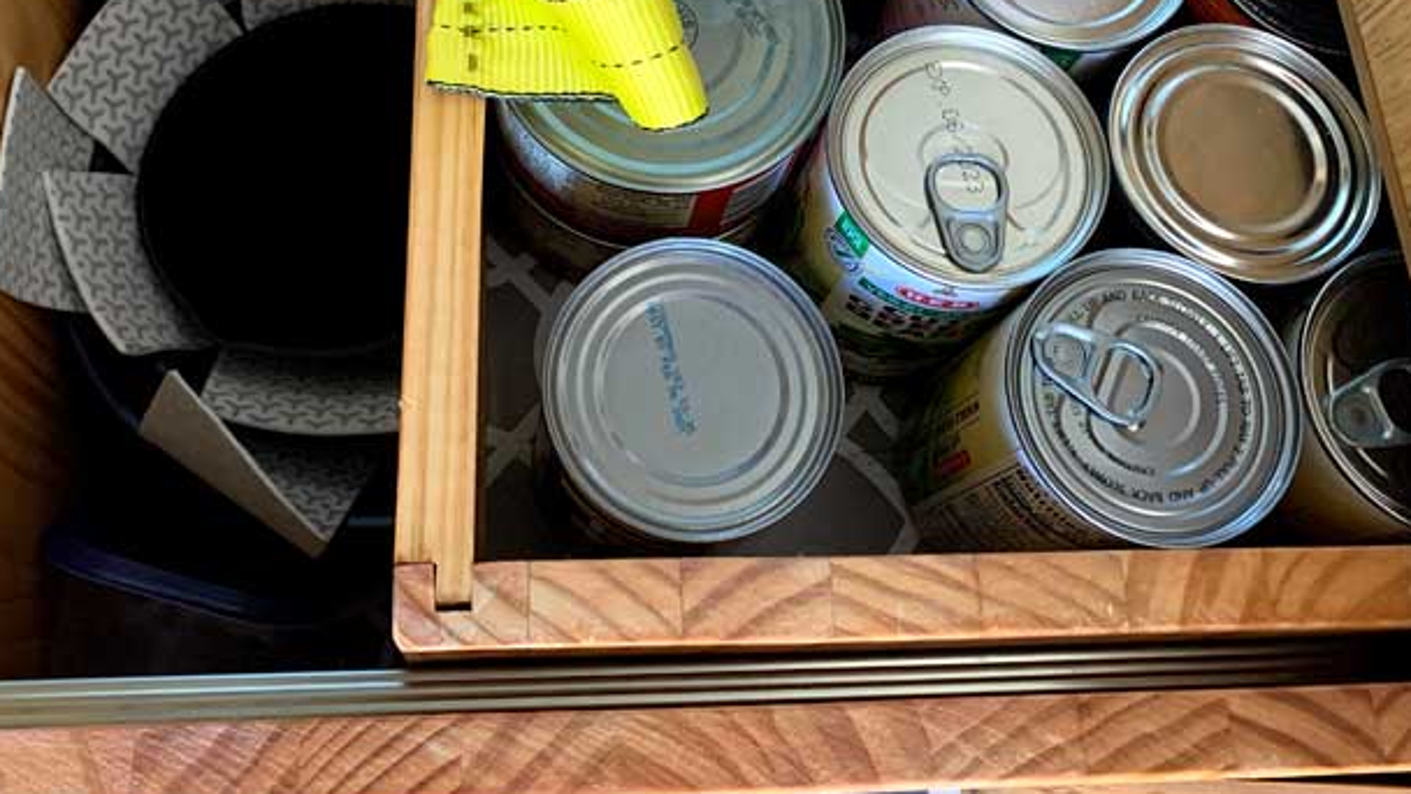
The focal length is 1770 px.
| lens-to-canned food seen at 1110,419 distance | 448 mm |
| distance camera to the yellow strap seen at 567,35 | 460 mm |
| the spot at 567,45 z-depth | 461 mm |
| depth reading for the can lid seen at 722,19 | 501 mm |
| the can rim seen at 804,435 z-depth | 462 mm |
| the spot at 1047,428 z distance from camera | 451 mm |
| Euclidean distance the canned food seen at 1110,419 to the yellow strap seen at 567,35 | 169 mm |
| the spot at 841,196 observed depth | 466 mm |
